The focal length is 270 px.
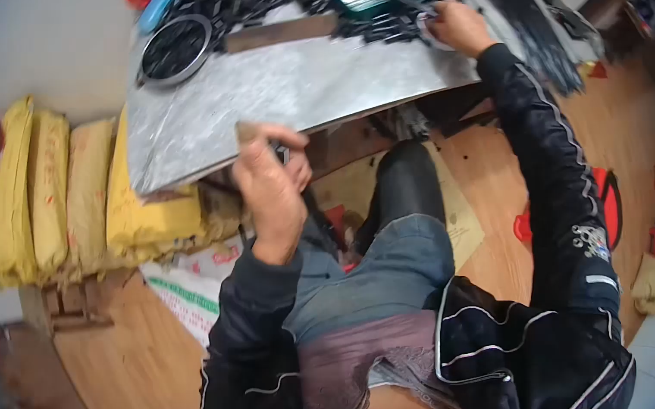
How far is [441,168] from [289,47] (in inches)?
38.59

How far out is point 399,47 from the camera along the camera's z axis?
1.175 ft

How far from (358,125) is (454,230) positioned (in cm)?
64.4

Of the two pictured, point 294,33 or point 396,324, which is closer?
point 396,324

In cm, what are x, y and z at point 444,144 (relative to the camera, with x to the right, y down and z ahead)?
(54.6, -27.4, 113.1)

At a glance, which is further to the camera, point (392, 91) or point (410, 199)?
point (410, 199)

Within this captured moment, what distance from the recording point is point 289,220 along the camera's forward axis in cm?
24.0

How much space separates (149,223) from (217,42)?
679 mm

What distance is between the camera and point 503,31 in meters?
0.36

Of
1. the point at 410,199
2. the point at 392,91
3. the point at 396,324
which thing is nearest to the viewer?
the point at 396,324

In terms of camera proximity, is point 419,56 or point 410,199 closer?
point 419,56

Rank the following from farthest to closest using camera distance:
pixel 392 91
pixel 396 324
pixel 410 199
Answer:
pixel 410 199 → pixel 392 91 → pixel 396 324

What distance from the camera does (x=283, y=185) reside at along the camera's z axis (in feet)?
0.75

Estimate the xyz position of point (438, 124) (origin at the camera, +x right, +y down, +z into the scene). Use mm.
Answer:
(487, -344, 1056)

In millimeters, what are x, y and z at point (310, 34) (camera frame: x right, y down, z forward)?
(-27, -264, 351)

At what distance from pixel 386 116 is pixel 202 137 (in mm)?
998

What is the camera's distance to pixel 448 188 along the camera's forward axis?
115.4 cm

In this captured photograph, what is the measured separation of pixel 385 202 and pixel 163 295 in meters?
1.19

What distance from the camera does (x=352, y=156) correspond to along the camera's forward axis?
112.7 cm

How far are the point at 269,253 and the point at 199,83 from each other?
29.6cm

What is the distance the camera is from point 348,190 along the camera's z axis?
113.3 cm

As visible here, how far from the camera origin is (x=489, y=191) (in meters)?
1.23

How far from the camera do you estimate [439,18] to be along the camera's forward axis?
0.30 m
